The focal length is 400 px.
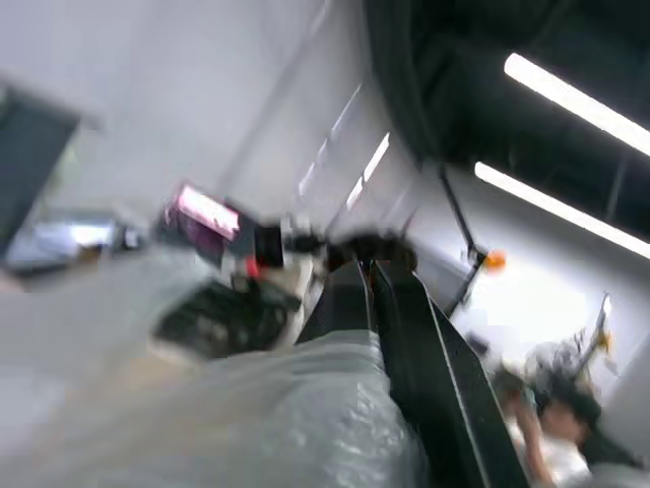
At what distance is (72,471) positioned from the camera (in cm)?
13.3

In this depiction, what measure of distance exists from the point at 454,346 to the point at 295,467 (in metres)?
0.034

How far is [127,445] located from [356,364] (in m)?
0.078

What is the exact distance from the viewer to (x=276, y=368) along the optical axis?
80mm

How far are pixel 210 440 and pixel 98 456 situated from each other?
68 mm

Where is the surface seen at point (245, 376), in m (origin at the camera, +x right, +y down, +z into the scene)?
(-0.017, 0.028, 0.085)

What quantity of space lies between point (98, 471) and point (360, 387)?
0.289 ft

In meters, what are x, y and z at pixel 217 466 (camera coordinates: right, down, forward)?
(-0.020, 0.040, 0.073)

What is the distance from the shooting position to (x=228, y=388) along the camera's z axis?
85 millimetres

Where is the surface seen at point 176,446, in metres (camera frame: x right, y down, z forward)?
(-0.030, 0.040, 0.080)

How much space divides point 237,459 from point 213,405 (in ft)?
0.054

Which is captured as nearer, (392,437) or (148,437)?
(392,437)

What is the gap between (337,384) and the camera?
2.70 inches

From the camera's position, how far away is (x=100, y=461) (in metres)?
0.113

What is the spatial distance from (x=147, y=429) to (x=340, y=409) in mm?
56

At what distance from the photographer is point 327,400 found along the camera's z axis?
66 millimetres

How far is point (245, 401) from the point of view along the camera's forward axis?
79 mm

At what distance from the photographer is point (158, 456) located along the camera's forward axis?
0.269 feet

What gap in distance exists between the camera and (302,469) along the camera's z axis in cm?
6.2
